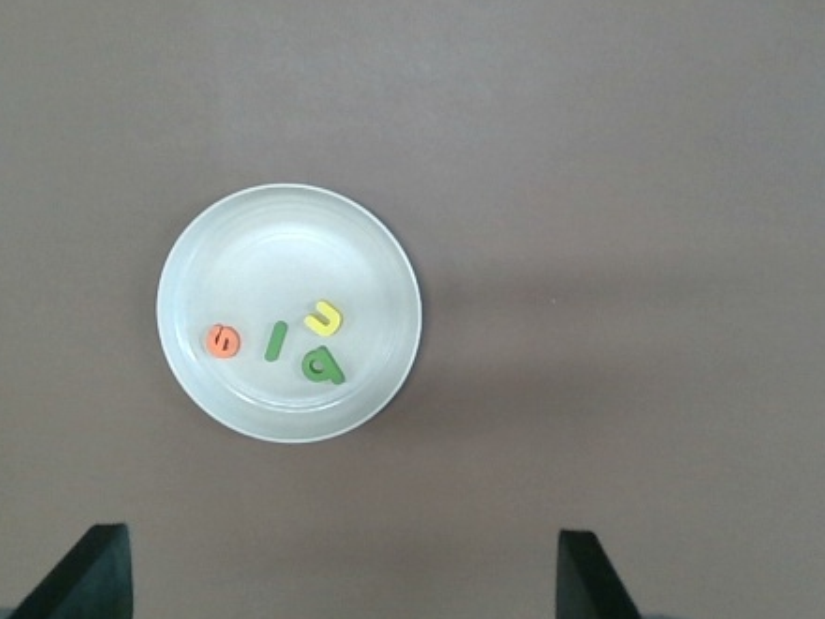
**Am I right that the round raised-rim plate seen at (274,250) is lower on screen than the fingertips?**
No

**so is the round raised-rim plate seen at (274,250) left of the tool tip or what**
Yes

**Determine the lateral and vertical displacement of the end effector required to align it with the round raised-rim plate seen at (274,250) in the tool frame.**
Left 0.080 metres, up 0.037 metres

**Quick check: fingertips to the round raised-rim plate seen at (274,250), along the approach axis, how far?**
0.400 metres

